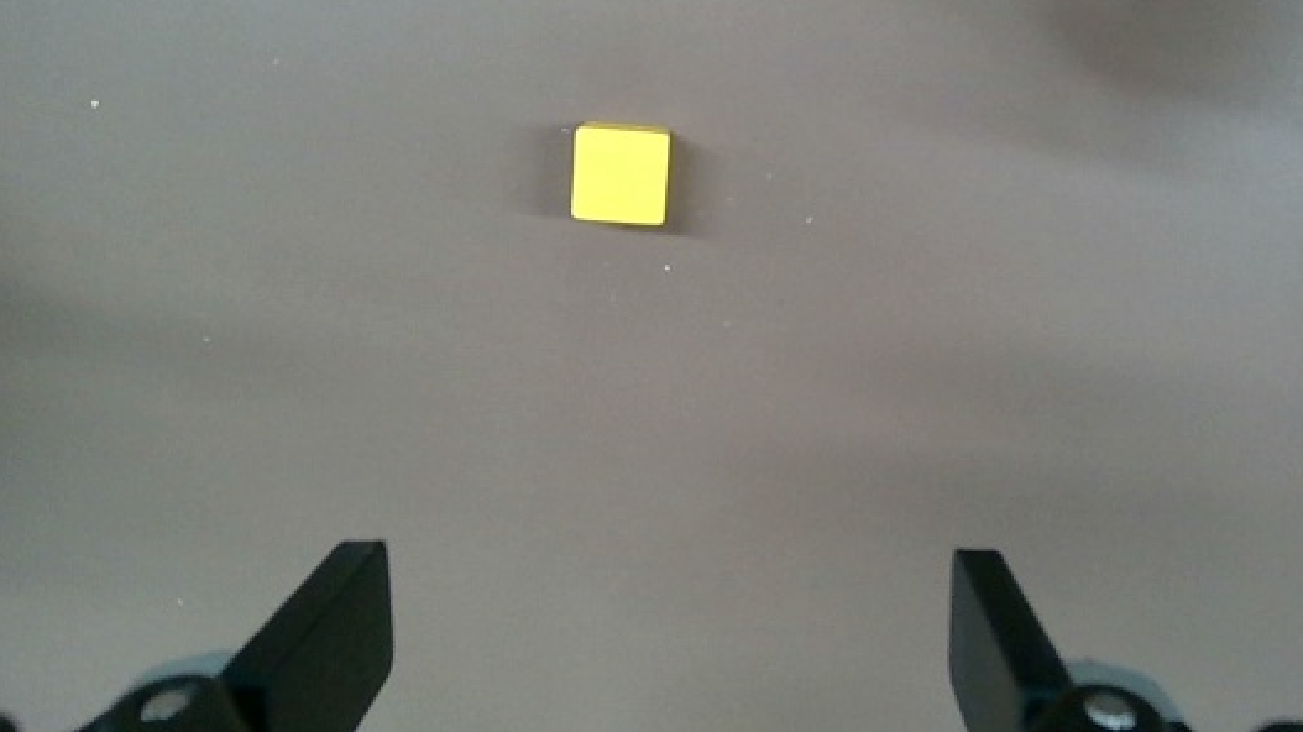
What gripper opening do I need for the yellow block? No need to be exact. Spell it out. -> Five centimetres
